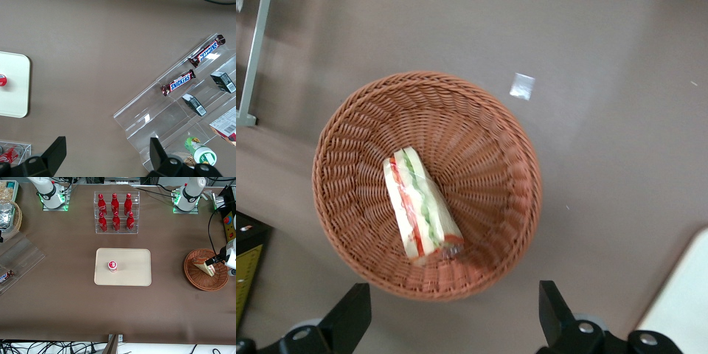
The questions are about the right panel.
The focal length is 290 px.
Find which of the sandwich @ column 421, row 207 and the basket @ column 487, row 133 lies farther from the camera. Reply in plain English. That's the basket.
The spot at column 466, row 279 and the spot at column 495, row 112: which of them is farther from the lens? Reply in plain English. The spot at column 466, row 279 sits farther back.
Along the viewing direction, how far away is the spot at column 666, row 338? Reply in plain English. About 3.6 in.
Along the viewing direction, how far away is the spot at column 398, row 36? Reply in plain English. Maybe 15.1 in.
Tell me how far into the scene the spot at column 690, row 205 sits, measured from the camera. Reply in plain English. 15.2 in or so.
